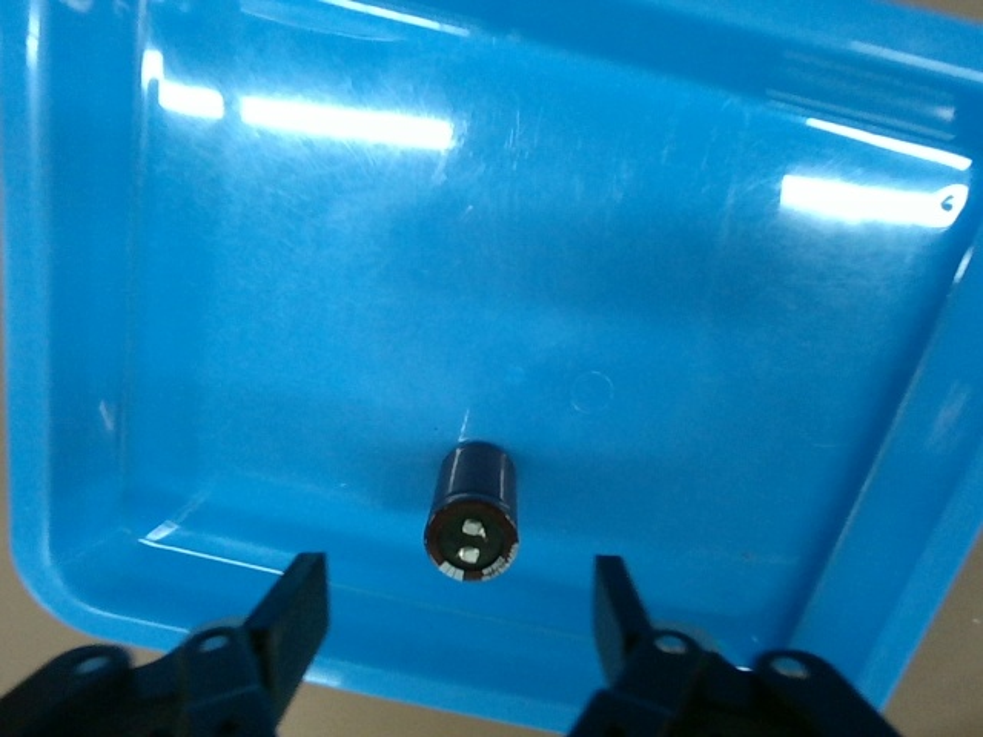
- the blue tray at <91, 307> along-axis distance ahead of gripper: 4.5 cm
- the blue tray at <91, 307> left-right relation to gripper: left
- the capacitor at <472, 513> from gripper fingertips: 3.2 cm
